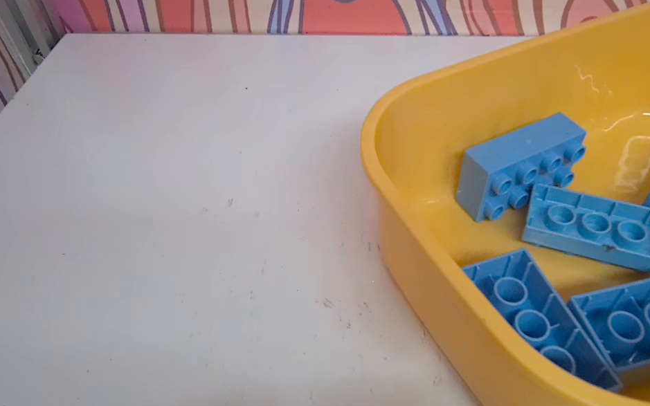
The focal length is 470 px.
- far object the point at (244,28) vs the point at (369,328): The point at (244,28)
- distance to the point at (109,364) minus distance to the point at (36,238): -0.055 m
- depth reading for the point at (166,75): 0.362 m
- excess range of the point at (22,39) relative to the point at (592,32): 0.186 m
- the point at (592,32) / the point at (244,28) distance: 0.292 m
